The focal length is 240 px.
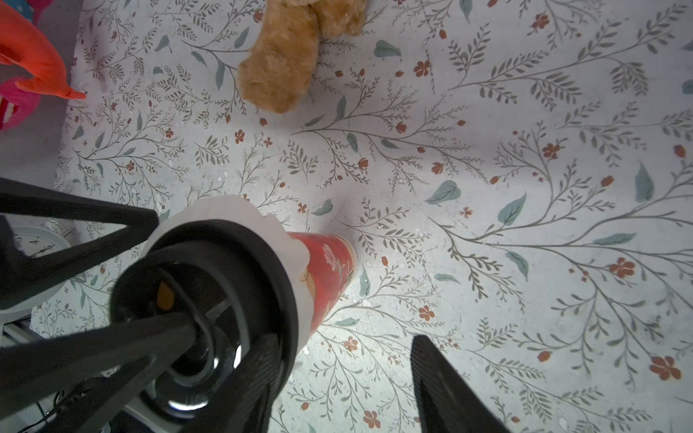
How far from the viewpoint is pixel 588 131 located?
0.214m

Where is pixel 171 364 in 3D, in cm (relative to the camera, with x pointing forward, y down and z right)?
(10.0, 5.9, -7.1)

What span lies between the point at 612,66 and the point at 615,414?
27.6 cm

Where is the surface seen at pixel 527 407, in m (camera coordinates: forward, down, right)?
(0.220, 0.166, 0.168)

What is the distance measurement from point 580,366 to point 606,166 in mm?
164

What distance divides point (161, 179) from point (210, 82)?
156mm

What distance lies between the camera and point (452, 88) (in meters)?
0.249

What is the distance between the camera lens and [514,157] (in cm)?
23.1

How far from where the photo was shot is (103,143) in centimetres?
41.0

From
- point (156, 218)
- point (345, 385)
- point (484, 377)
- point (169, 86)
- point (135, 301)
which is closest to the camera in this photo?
point (135, 301)

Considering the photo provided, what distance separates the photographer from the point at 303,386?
286 millimetres

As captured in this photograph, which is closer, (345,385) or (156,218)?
(156,218)

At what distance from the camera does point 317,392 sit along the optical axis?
280 millimetres

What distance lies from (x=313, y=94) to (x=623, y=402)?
0.401 m

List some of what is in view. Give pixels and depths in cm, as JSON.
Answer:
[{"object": "cup", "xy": [329, 270], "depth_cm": 18.5}]

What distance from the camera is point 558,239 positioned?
0.218 meters

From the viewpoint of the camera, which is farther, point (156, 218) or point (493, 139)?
point (493, 139)

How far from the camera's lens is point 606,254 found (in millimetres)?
207
